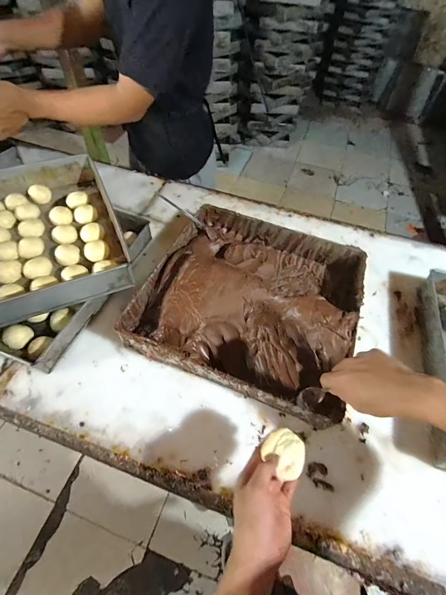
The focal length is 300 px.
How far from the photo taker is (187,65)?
70.0cm

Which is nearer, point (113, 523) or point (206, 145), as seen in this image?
point (206, 145)

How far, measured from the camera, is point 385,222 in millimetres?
2168

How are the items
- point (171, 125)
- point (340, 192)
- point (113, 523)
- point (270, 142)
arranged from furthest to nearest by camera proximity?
point (270, 142), point (340, 192), point (113, 523), point (171, 125)

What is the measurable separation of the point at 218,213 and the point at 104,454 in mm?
568

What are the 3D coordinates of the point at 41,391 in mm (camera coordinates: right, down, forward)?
(-323, 168, 539)

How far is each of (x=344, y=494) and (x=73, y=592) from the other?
3.770 feet

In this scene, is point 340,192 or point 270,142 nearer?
point 340,192

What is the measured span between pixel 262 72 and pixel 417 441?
99.20 inches

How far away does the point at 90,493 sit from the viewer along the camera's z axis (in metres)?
1.183

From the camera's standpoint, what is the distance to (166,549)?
1.112 meters

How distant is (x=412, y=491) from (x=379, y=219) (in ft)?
6.963

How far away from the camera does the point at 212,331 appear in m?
0.572

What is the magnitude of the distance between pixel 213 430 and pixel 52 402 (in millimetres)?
289

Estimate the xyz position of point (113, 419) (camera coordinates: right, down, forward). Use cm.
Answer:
(-18.8, 20.9, 51.9)

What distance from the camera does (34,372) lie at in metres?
0.553

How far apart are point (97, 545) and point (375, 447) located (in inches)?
44.99

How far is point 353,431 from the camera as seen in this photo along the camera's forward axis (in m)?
0.527

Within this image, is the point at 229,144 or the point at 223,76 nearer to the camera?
the point at 223,76

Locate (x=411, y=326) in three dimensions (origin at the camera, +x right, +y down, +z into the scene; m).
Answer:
(0.412, 0.063, 0.660)

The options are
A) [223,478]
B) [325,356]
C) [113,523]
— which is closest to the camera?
[223,478]

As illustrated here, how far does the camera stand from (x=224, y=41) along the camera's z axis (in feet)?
6.028

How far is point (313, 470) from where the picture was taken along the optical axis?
48.6 centimetres
